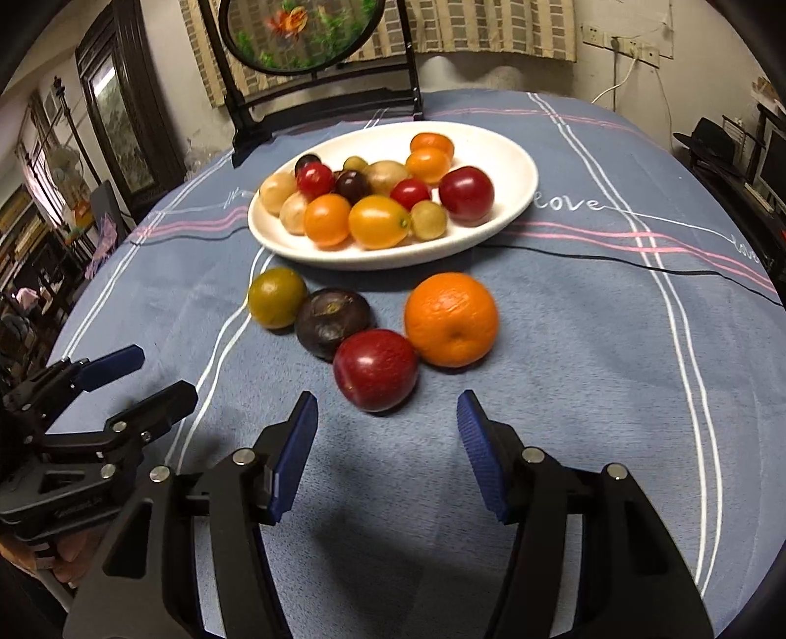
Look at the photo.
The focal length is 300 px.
<question>I'm curious how wide the glossy dark red plum is. Report lengths in cm.</question>
<answer>About 3.8 cm</answer>
<question>From where the camera stands, is the wrinkled dark purple fruit @ (331, 320) or the round orange closer?</question>
<answer>The round orange</answer>
<question>Tell me which of the oval white ceramic dish and the yellow-green round fruit @ (277, 297) is more distant from the lens.</question>
<answer>The oval white ceramic dish</answer>
<question>the depth at the glossy dark red plum, in cm?</question>
<answer>About 12.4 cm</answer>
<question>So how far is the round orange @ (450, 320) from the oval white ceramic dish @ (511, 162), in cm?</question>
<answer>About 19.6 cm</answer>
